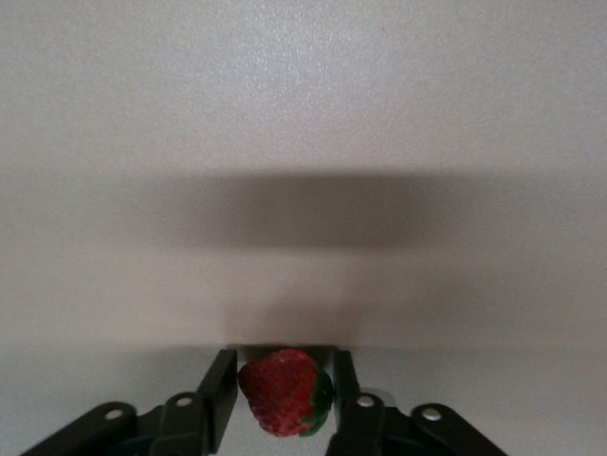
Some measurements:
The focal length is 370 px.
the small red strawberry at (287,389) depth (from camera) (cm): 13.6
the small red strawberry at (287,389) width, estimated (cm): 3.2
